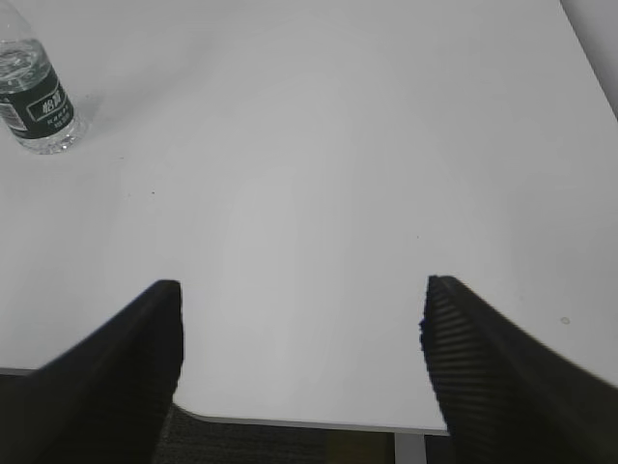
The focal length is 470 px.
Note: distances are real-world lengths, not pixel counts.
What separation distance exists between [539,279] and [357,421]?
0.191 m

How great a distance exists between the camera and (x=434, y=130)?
487mm

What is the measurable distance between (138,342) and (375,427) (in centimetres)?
26.8

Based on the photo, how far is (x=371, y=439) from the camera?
0.352m

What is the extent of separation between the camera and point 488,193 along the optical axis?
17.37 inches

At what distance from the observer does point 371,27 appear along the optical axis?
1.925 ft

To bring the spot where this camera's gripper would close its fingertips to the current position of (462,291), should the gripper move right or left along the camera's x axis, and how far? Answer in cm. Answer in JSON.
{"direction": "right", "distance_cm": 3.5}

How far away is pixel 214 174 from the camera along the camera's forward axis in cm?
43.7

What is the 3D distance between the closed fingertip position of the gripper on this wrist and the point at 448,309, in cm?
3.6

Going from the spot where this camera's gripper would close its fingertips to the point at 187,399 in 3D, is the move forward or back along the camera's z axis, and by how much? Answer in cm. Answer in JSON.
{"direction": "forward", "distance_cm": 19.9}

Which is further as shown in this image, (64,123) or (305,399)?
(64,123)

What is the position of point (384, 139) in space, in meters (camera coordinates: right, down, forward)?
(0.074, -0.075, 0.475)

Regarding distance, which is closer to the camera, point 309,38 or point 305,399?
point 305,399

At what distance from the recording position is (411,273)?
0.387 m

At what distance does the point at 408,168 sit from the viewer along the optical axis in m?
0.455

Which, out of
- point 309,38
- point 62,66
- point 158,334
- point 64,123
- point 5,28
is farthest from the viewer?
point 309,38

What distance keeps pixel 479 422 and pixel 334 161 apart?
375 mm

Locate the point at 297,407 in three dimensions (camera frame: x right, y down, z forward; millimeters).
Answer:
(-9, 130, 321)

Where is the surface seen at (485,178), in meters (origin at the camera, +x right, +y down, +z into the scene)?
(0.165, -0.034, 0.452)

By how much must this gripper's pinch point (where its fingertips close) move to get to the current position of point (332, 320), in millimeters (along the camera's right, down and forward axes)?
(17, 55, 238)

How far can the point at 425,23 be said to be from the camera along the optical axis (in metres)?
0.597

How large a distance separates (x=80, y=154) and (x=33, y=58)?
93mm

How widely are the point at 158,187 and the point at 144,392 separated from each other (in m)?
0.351

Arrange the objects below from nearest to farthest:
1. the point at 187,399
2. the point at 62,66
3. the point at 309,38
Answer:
the point at 187,399
the point at 62,66
the point at 309,38

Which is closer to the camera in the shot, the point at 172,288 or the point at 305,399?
the point at 172,288

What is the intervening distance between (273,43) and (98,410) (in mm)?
535

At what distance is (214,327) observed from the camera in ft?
1.151
